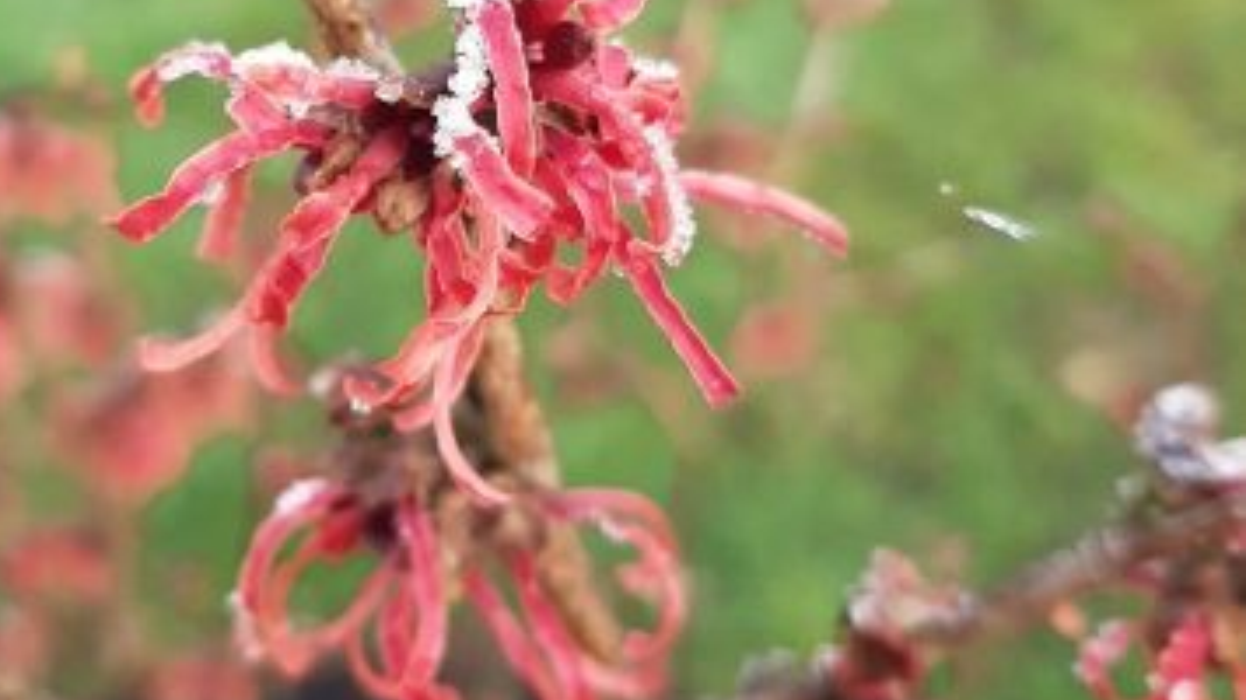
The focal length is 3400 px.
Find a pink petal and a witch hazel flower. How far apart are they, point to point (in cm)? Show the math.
Pink petal: at (509, 82), depth: about 14.8 cm
Witch hazel flower: at (467, 180), depth: about 14.8 cm
Offset across the image: about 0.5 cm
Depth offset = 14.8 - 14.8 = 0.0 cm
Distance = sqrt(offset across the image^2 + depth offset^2) = sqrt(0.5^2 + 0.0^2) = 0.5 cm
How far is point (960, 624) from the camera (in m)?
0.190
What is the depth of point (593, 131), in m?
0.156
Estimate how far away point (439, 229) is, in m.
0.155
